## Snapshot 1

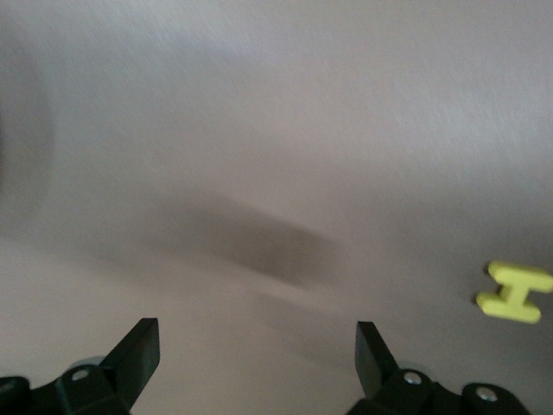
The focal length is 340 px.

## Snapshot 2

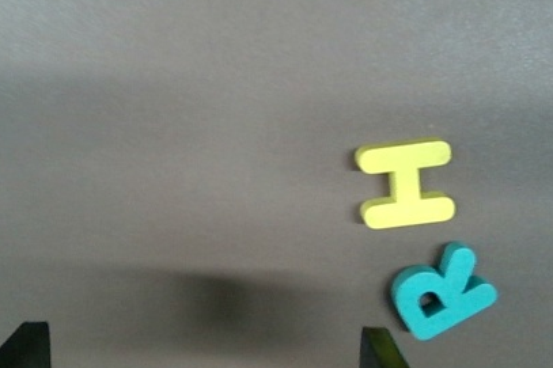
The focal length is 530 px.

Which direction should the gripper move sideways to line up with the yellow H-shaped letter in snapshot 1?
right

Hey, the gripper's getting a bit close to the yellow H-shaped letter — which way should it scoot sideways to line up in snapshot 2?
right

